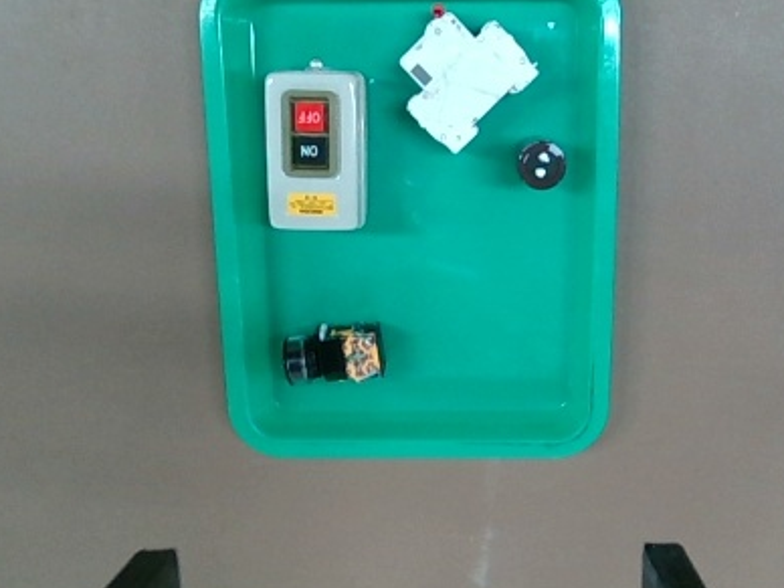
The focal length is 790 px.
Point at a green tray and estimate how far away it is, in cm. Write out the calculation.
Position in the image: (247, 378)
Opposite edges: (213, 207), (617, 207)
Apparent span = 617 - 213 = 404 px
Actual span ≈ 26.0 cm
Distance = focal length × actual span / apparent span = 790 × 26.0 / 404 = 50.8 cm
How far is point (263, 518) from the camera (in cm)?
58.7
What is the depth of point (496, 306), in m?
0.55
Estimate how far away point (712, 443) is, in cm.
56.8
